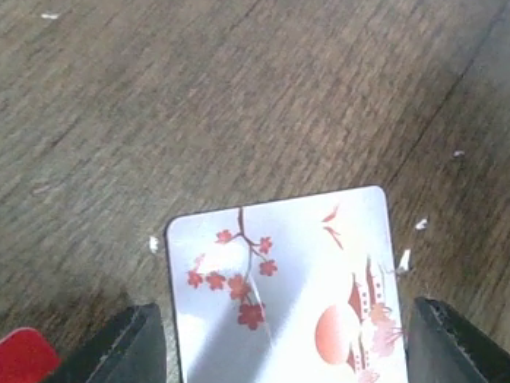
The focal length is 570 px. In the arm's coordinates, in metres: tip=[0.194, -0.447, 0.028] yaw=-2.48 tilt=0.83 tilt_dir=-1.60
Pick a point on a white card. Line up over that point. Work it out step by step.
White card: pixel (288, 313)
Going straight down, the gripper lands at: (236, 324)
Gap right in the image ≈ 0.012 m
Gap up in the image ≈ 0.001 m
Image right, in the arm's axes = (cos(yaw), sin(yaw)) = (cos(-2.48), sin(-2.48)) = (-0.789, -0.614)
Image up, in the arm's axes = (-sin(yaw), cos(yaw)) = (0.614, -0.789)
Move = gap right × image right + gap up × image up = 0.012 × (-0.789, -0.614) + 0.001 × (0.614, -0.789) = (-0.009, -0.008) m
New position = tip + move = (0.194, -0.447) + (-0.009, -0.008) = (0.185, -0.455) m
Distance to move = √((-0.009)² + (-0.008)²) = 0.012 m
Lined up to begin with (within 0.02 m)? 0.012 < 0.02, so yes
